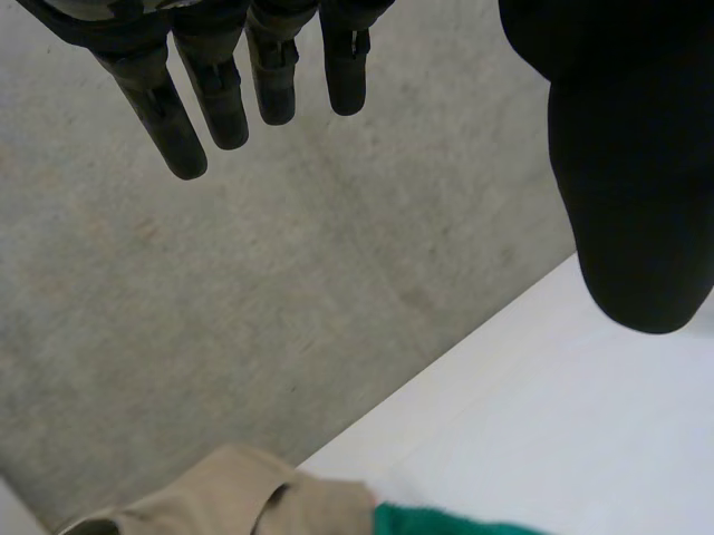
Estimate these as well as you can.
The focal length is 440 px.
Measure how far the surface at 559,254 and the surface at 474,172 are from each other. Measure in centimetres. Approx. 21.9cm.
I need the actual distance from the surface at 222,321 to the surface at 464,32, not the on-screen one. Measure in centimetres. Approx. 61.3cm.
In the actual world, the surface at 648,366 is how far from the surface at 415,329, in centimetres? Approx. 34.8cm.
